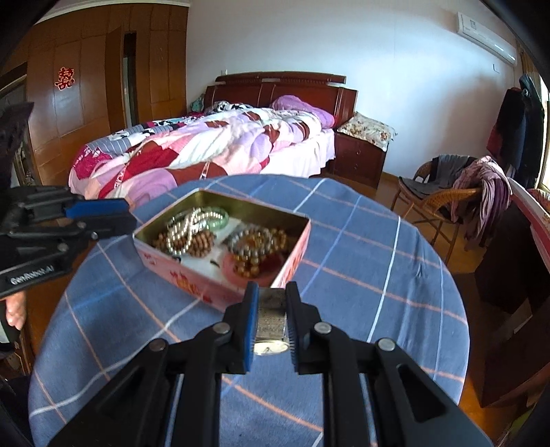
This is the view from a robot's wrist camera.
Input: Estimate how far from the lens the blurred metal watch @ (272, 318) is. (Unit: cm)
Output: approx. 10.9cm
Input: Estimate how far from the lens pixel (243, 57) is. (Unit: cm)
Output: approx. 203.9cm
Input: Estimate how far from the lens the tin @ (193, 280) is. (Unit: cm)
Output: approx. 20.2cm
